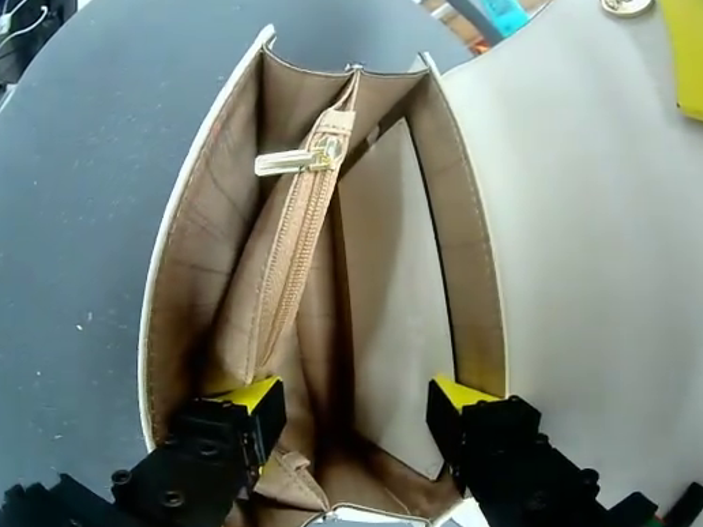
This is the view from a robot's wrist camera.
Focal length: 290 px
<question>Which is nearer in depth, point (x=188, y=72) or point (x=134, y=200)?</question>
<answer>point (x=134, y=200)</answer>
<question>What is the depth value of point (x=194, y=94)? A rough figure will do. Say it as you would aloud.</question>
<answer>sixteen centimetres</answer>
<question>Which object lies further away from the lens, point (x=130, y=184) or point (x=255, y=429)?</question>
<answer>point (x=130, y=184)</answer>
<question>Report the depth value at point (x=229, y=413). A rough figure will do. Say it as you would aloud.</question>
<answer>seven centimetres</answer>
